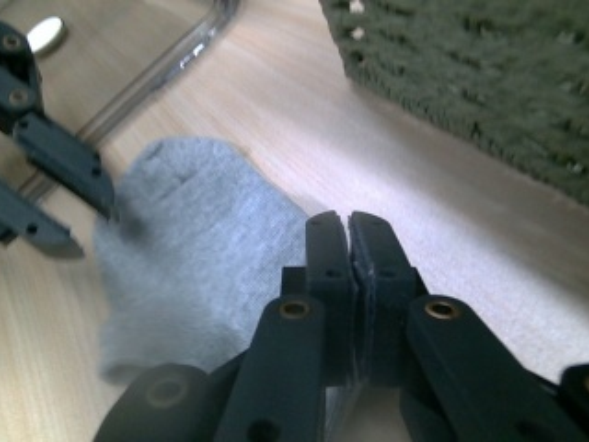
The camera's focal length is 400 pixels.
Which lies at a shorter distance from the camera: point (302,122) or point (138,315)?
point (138,315)
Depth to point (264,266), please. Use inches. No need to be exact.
5 inches or so.
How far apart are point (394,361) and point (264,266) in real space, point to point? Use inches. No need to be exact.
I get 2 inches.
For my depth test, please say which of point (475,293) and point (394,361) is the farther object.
Looks like point (475,293).
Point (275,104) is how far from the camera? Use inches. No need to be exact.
About 7 inches from the camera.
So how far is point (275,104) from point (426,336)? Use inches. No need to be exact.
Around 5 inches, point to point.
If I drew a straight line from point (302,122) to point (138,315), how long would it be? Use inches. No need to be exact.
About 4 inches apart.
